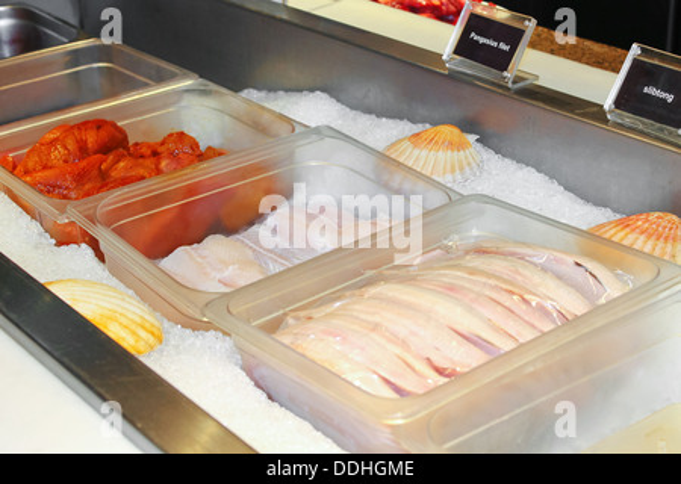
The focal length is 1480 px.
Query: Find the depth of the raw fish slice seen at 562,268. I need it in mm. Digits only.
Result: 1177
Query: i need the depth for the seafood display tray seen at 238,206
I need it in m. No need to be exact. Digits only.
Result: 1.40
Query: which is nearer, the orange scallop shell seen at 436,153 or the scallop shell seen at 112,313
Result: scallop shell
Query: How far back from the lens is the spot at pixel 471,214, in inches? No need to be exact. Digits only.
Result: 50
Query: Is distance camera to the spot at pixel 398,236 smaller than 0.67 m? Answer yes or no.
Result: no
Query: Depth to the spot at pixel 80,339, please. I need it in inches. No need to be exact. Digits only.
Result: 42
